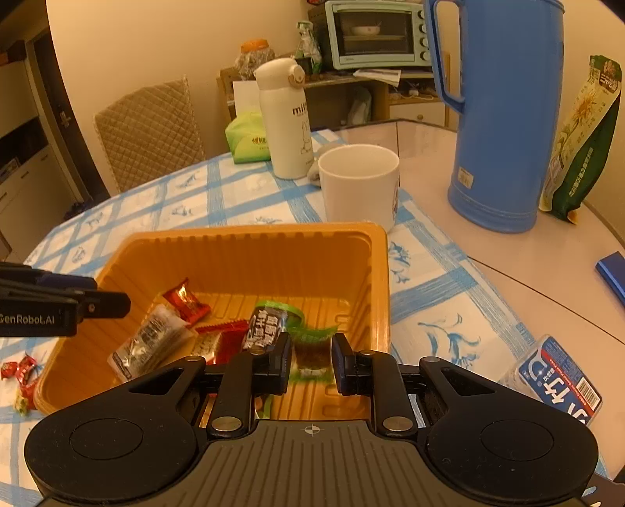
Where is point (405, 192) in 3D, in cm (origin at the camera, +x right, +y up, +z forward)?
(12.8, 10.6, 37.8)

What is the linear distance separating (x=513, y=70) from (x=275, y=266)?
1.024ft

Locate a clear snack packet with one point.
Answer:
(148,344)

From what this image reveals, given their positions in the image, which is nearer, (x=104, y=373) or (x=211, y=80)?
(x=104, y=373)

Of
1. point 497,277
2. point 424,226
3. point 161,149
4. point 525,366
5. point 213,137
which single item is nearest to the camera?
point 525,366

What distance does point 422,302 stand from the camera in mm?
252

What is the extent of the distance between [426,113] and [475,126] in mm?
963

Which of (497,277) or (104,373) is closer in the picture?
(104,373)

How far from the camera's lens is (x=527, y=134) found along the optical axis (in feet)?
0.733

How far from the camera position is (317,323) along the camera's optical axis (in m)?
0.250

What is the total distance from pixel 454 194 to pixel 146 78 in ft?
4.392

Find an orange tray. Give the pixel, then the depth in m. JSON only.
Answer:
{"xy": [249, 241], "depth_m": 0.251}

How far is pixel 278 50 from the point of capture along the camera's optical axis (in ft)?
3.384

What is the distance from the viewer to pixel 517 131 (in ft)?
0.744

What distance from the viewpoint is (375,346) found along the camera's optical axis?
15.7cm

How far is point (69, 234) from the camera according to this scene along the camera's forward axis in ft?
1.559

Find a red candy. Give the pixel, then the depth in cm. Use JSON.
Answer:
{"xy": [187, 301], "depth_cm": 26.7}

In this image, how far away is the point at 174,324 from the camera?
24.2 centimetres

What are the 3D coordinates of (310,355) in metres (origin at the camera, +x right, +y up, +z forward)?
(-0.001, -0.039, 0.129)

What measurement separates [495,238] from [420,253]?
10.6 centimetres

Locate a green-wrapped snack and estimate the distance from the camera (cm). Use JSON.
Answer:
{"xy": [312, 350], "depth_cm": 12.9}
